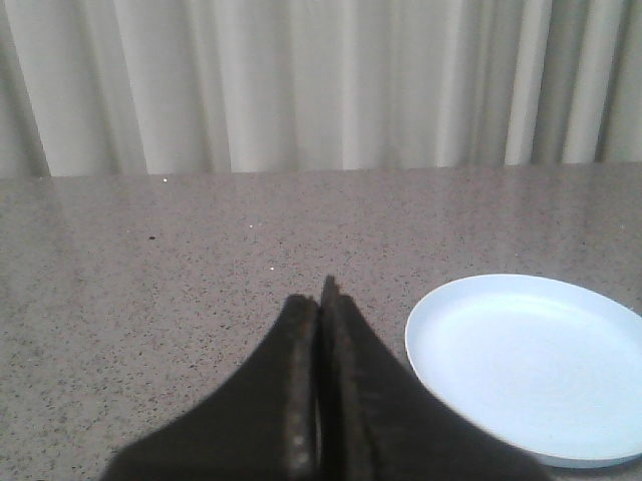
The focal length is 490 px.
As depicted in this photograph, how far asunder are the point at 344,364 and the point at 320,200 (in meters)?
0.563

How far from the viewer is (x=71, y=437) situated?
0.326m

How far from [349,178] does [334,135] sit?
0.243ft

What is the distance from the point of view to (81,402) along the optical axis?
1.162 feet

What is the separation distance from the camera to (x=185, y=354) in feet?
1.290

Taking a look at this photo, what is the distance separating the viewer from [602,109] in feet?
2.297

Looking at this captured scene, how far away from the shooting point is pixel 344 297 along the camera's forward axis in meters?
0.119

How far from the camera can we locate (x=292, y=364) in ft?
0.276

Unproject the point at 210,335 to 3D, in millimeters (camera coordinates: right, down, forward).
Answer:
(-94, 98, 413)

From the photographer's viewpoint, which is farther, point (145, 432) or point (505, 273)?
point (505, 273)

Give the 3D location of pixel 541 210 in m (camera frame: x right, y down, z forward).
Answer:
(0.260, -0.009, 0.586)

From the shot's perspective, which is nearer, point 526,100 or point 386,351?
point 386,351

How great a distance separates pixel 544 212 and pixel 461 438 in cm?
57.1

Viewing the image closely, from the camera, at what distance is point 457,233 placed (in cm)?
54.7

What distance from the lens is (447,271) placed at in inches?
18.96

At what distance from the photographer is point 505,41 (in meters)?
0.672

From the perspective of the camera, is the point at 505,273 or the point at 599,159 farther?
the point at 599,159

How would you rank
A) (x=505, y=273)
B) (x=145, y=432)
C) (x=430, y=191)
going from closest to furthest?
1. (x=145, y=432)
2. (x=505, y=273)
3. (x=430, y=191)

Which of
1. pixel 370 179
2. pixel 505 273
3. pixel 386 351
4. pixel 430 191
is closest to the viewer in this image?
pixel 386 351

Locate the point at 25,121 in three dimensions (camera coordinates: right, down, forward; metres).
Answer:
(-0.458, -0.149, 0.767)

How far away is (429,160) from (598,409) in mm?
473

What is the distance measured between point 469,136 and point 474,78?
0.277ft

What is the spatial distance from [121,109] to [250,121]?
19.8 cm
